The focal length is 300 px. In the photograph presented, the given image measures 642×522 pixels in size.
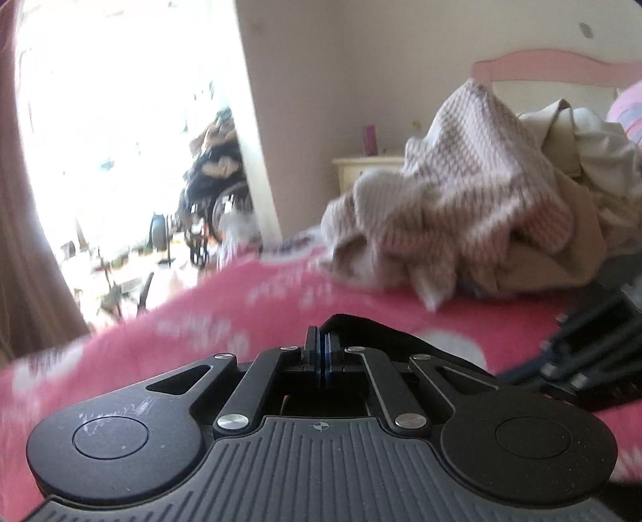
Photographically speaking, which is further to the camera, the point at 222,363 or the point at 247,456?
the point at 222,363

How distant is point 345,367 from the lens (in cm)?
9.7

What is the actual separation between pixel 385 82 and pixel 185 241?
1758 millimetres

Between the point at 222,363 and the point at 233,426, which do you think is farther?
the point at 222,363

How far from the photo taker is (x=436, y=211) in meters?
0.397

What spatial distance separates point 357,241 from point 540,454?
441mm

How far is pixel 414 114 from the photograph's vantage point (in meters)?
1.601

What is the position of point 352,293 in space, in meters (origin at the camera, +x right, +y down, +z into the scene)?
(0.045, 0.044, 0.457)

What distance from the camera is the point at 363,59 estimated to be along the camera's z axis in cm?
165.4

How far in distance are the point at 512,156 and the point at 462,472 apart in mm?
371

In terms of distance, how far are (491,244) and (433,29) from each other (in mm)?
1626

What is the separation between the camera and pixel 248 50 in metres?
1.318

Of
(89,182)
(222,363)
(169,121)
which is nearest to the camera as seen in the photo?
(222,363)

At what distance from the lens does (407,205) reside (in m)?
0.409

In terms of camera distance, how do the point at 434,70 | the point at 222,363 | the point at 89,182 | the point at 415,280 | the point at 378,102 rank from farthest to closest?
the point at 89,182 > the point at 378,102 > the point at 434,70 > the point at 415,280 > the point at 222,363

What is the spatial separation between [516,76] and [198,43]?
107.07 inches

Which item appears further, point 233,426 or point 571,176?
point 571,176

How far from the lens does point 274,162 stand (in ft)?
5.255

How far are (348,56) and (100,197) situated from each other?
2.347m

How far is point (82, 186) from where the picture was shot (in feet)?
6.588

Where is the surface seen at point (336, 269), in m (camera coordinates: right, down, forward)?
(0.022, 0.008, 0.495)

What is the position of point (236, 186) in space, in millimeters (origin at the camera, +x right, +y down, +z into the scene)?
(-567, -515, 1880)

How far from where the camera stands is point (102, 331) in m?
0.439
